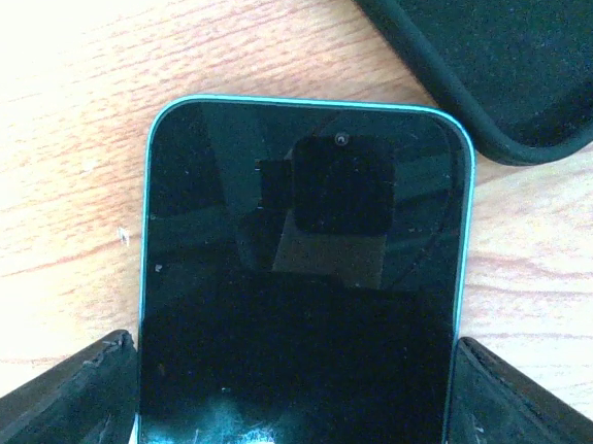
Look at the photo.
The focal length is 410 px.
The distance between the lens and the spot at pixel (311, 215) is 3.4 in.
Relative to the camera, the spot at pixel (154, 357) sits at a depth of 3.5 in.
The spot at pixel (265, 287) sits 3.4 in from the camera.
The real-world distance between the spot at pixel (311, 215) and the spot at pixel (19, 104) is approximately 3.1 in.
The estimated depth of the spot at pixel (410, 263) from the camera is 3.4 in.
